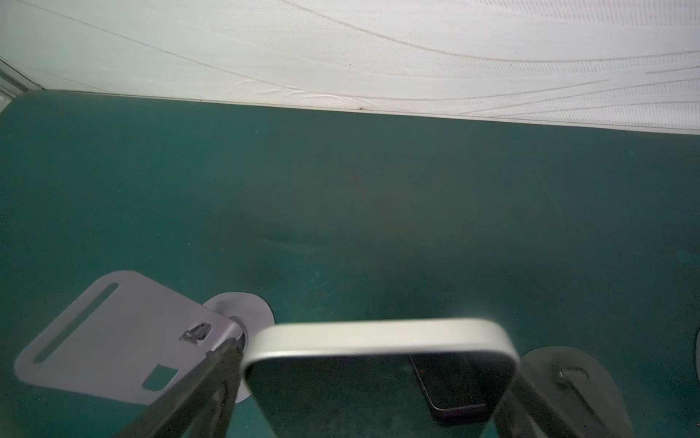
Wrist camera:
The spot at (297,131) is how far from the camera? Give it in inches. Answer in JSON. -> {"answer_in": 11.8}
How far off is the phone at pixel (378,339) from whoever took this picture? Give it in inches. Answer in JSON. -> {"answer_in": 2.3}
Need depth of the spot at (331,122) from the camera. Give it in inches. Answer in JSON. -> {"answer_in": 11.9}
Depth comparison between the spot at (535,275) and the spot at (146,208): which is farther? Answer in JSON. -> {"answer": "spot at (146,208)"}
